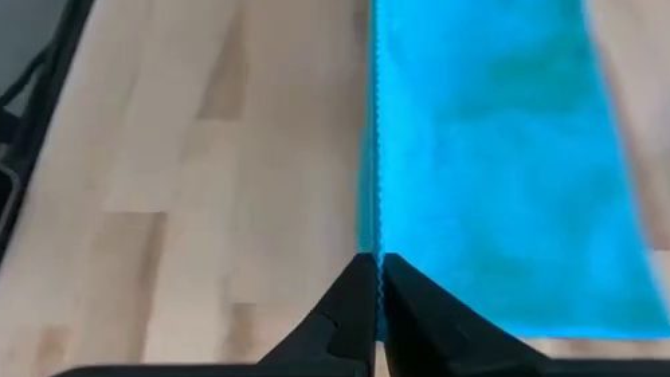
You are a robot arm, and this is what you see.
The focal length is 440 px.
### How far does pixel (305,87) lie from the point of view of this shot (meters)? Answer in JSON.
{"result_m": 0.308}

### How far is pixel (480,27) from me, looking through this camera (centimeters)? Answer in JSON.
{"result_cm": 32.9}

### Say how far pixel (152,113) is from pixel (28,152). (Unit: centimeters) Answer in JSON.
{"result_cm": 8.0}

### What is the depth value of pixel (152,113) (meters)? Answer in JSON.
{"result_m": 0.299}

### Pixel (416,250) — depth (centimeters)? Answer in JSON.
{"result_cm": 25.1}

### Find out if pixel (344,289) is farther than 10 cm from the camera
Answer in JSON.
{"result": false}

